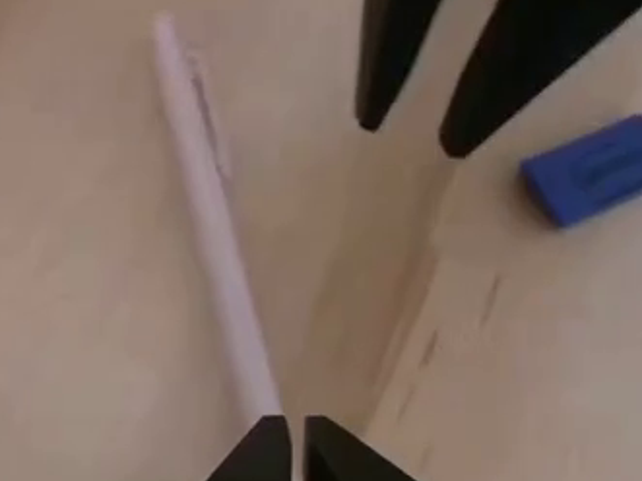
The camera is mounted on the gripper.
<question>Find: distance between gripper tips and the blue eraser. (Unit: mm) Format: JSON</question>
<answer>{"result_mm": 130}</answer>
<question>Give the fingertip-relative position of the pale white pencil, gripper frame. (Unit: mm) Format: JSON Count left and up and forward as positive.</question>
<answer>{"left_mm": 25, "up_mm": 52, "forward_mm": 81}</answer>
